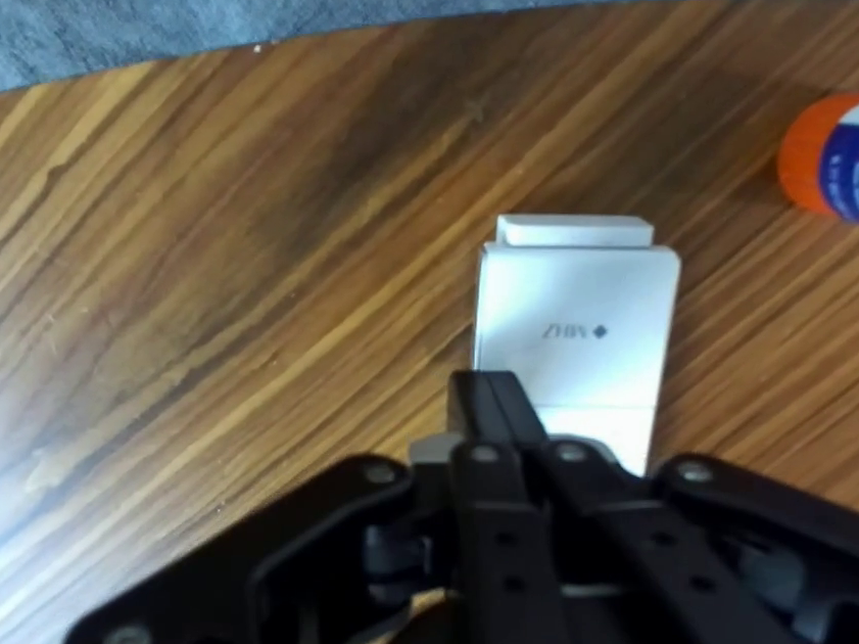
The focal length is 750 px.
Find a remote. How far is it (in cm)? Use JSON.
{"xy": [578, 311], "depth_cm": 16.7}
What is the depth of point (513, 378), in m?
0.161
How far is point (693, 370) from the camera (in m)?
0.191
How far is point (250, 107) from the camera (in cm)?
17.0
